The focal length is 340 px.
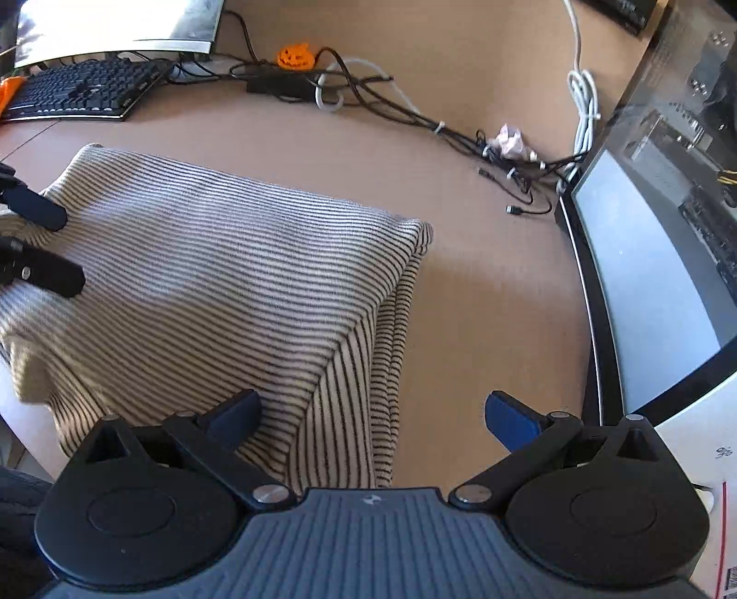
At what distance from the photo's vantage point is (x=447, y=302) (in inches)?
9.89

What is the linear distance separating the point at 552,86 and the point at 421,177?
25.7cm

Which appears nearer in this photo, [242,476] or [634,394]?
[242,476]

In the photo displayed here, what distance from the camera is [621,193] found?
270 mm

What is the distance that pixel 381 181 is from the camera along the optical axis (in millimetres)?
329

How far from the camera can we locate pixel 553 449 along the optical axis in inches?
2.61

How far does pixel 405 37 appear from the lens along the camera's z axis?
0.368 meters

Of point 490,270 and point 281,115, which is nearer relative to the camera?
point 490,270

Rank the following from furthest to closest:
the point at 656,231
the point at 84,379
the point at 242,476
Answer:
1. the point at 656,231
2. the point at 84,379
3. the point at 242,476

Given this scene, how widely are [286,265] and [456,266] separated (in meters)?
0.162

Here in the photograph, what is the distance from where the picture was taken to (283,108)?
39.3 centimetres

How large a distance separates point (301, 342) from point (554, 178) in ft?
1.513

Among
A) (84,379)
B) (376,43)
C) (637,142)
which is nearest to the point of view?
(84,379)

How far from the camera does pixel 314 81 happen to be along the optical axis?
0.372 metres

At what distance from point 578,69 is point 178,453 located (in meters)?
0.542

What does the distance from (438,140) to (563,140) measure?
0.190m

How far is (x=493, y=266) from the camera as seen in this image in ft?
0.968

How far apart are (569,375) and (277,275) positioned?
0.752 feet

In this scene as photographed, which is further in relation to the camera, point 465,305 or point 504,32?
point 504,32

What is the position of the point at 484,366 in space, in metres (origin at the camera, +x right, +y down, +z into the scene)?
(0.077, 0.038, 0.225)

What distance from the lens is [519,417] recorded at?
3.81 inches

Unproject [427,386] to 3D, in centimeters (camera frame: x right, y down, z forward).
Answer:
(3.4, 4.6, 20.6)

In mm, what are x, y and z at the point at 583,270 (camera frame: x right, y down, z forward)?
(210, -41, 294)
